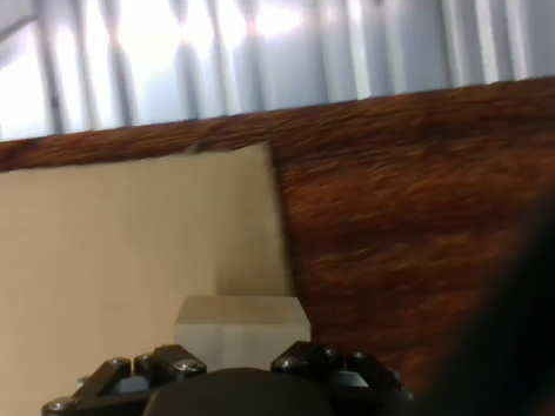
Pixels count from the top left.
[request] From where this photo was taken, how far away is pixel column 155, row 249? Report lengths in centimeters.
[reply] ~30.2 cm
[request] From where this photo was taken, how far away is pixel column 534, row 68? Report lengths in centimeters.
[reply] ~33.6 cm
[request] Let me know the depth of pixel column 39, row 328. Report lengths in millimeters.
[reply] ~294 mm
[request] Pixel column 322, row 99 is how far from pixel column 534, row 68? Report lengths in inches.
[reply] ~5.2 in
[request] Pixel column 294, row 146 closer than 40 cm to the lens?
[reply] yep
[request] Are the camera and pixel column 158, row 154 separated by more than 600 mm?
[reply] nope
